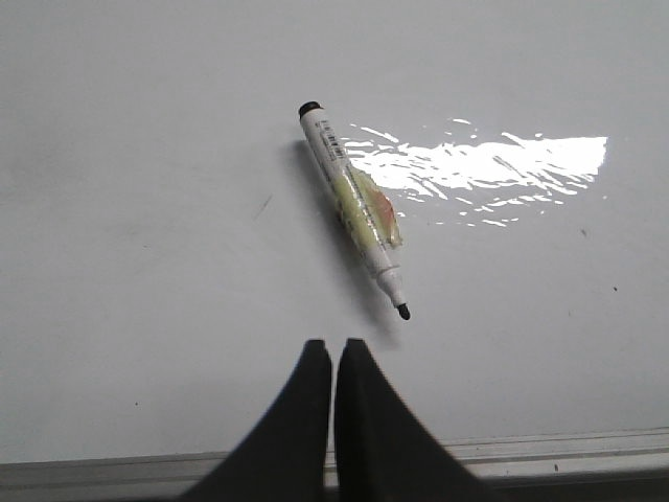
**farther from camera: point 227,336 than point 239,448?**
Yes

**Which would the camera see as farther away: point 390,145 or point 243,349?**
Point 390,145

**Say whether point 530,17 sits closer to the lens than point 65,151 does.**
No

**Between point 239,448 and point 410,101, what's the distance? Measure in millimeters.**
Approx. 279 mm

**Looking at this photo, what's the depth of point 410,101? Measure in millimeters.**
Approx. 322 mm

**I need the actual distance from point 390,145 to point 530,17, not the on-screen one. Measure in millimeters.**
Approx. 140 mm

